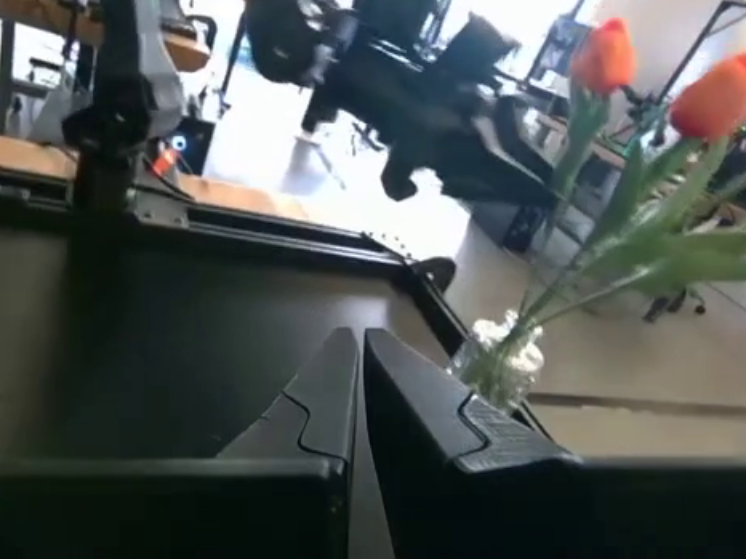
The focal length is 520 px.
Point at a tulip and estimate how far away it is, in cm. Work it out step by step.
Position in the image: (716, 103)
Edge pixels: (701, 77), (745, 121)
Size in the image = sqrt((745 - 701)**2 + (121 - 77)**2) = 62 px
True size ~ 3.2 cm
Depth = focal length * true size / size in the image = 520 * 3.2 / 62 = 26.8 cm
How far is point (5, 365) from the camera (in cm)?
34.1
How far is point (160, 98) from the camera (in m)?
0.449
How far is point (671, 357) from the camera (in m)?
2.875
